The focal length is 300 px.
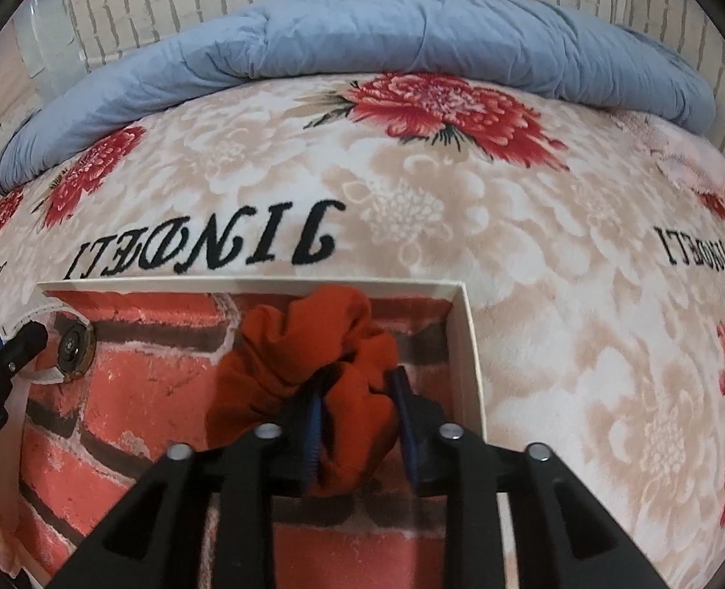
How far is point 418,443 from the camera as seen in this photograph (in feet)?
0.236

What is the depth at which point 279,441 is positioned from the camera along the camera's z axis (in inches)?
2.73

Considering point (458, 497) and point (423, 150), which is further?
point (423, 150)

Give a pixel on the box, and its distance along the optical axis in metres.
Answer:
(260, 286), 0.138 metres

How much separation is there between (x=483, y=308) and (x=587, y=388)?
0.258ft

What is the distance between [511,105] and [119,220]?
489mm

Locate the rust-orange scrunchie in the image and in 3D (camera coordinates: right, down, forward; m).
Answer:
(303, 348), at (-0.020, 0.018, 0.098)

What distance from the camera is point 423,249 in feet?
0.581

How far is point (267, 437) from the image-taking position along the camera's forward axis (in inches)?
2.75

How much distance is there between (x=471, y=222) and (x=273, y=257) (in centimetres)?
12.9

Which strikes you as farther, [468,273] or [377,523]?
[468,273]

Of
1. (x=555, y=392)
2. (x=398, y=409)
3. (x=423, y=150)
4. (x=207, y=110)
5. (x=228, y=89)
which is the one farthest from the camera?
(x=228, y=89)

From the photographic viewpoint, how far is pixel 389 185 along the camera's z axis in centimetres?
20.6

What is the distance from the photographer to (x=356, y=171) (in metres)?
0.217

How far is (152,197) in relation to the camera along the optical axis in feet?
0.742

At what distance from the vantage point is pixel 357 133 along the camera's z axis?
252 millimetres

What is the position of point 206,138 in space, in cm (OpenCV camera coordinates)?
(-18.1, -18.3, 27.9)

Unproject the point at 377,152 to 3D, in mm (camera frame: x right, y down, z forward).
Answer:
(13, -118, 229)

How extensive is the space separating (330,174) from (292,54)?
12.00 inches
